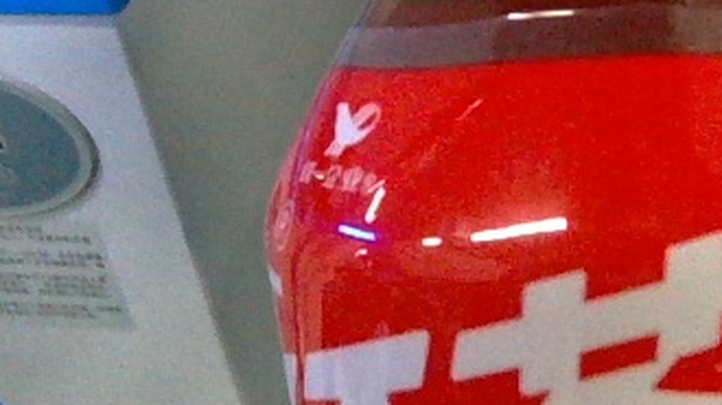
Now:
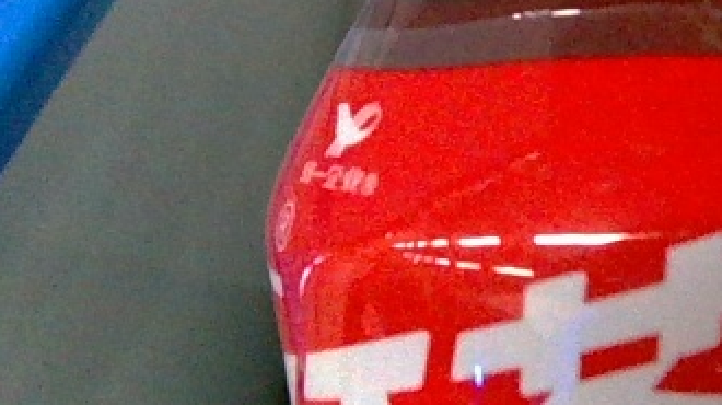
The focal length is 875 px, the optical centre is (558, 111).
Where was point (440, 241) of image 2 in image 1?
moved
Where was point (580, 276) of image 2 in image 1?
moved
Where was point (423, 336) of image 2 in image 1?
moved
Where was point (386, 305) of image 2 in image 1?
on the gripper
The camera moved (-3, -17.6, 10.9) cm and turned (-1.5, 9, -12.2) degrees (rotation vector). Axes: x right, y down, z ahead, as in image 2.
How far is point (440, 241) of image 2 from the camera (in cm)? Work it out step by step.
Match in image 1: it moved, so can't triangulate
Depth by eye ≈ 6.3 cm
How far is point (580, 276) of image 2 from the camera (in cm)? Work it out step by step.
Match in image 1: it moved, so can't triangulate
Depth by eye ≈ 6.0 cm
